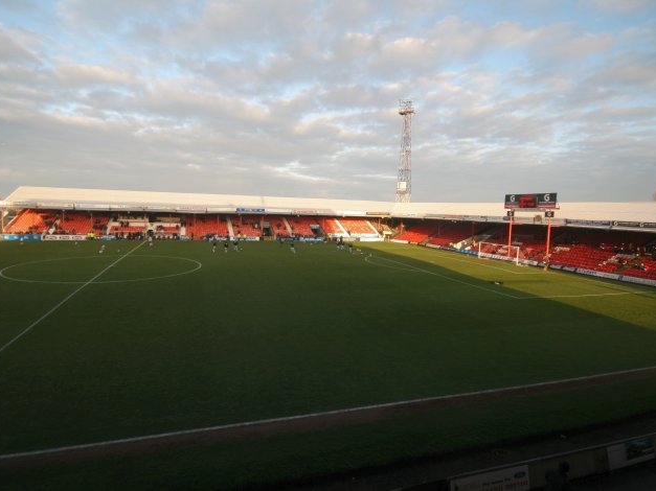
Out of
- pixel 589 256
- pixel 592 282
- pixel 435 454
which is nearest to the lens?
pixel 435 454

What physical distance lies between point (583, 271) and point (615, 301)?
12763 mm

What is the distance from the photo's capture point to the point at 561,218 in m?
38.3

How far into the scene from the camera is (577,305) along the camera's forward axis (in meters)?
20.5

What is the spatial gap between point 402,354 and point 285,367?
3816 mm

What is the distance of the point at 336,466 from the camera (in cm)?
674

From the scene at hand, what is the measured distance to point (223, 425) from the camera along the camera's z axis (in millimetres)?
8116

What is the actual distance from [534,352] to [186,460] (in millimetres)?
11190

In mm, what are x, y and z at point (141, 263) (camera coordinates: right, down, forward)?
(-13912, 1382, 29766)

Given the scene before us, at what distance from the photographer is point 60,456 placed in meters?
7.00

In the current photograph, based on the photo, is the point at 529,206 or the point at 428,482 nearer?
the point at 428,482

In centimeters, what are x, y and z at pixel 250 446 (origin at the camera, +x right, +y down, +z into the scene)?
(-144, 376, 738)

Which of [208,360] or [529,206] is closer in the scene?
[208,360]

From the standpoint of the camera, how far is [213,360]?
11653 mm

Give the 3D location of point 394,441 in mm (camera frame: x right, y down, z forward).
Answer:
(1293, 3780, 7574)

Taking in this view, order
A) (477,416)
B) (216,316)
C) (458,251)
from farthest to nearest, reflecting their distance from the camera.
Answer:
(458,251) → (216,316) → (477,416)

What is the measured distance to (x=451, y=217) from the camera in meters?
51.8

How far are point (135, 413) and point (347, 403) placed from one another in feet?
15.3

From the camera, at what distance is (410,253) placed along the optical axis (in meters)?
44.3

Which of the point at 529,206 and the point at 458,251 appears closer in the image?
the point at 529,206

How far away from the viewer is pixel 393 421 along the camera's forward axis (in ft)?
27.8

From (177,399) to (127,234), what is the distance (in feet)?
162

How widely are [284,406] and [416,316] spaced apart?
31.4 feet
